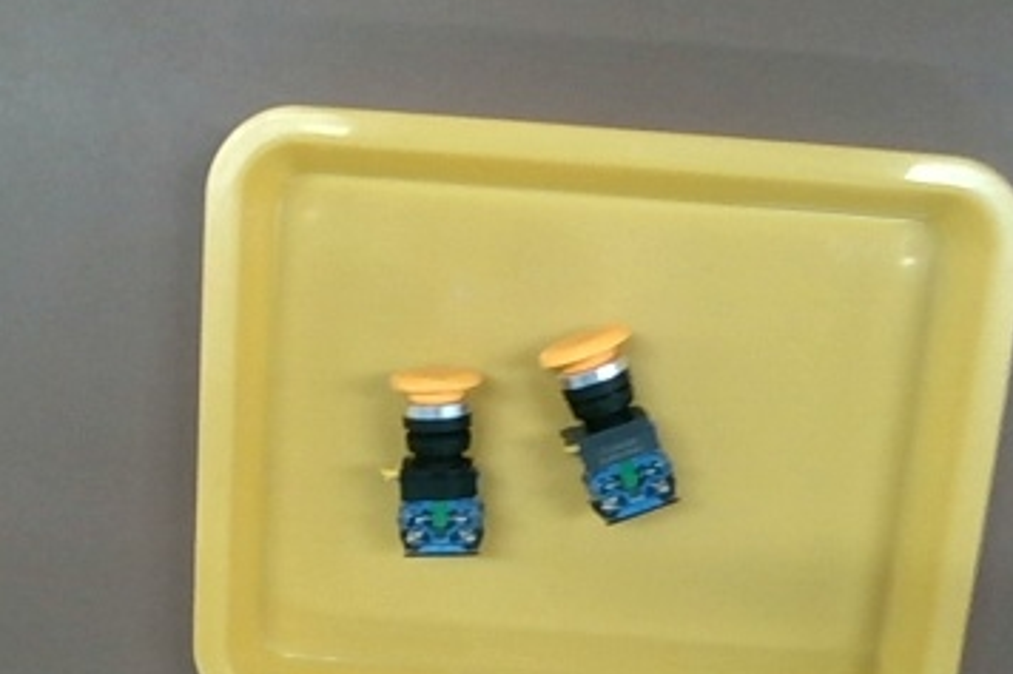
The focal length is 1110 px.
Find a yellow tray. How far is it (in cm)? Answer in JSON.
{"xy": [820, 297], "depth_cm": 47.2}
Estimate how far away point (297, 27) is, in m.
0.456
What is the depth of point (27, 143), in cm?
46.8
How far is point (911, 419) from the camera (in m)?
0.480
